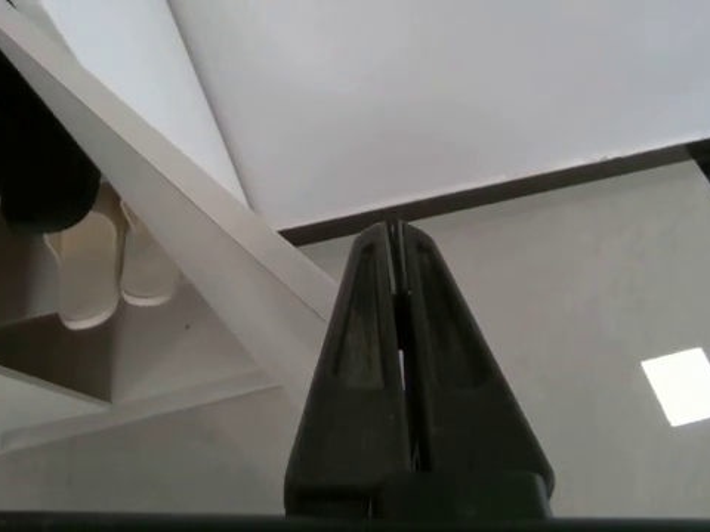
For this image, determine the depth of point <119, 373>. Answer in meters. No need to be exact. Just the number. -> 0.83
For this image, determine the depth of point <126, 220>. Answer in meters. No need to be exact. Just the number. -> 0.66
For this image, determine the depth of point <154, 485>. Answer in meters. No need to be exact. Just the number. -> 0.87
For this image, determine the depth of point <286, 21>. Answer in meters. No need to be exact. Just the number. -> 0.51
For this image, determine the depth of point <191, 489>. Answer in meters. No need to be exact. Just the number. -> 0.87
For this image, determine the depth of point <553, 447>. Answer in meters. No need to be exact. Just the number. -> 0.85
